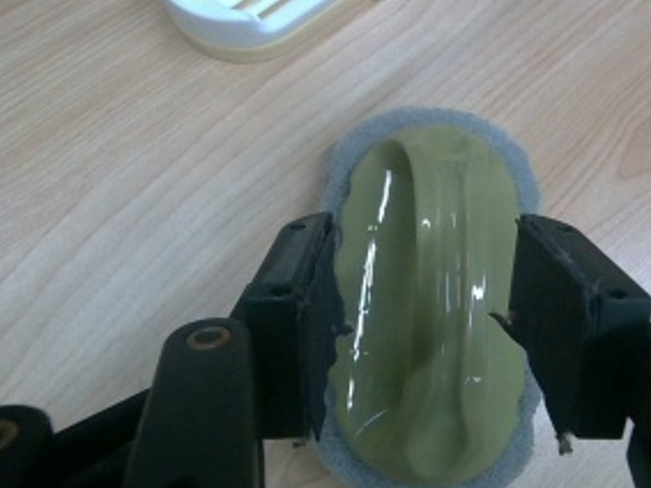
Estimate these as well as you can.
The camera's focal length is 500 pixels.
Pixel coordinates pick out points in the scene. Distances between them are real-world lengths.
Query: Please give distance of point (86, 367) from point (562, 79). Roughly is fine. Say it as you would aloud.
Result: Twenty-two centimetres
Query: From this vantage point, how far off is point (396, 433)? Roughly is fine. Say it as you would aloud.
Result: Fourteen centimetres
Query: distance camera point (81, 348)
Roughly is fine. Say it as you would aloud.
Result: Nineteen centimetres
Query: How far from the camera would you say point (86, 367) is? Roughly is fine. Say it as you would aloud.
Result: Nineteen centimetres
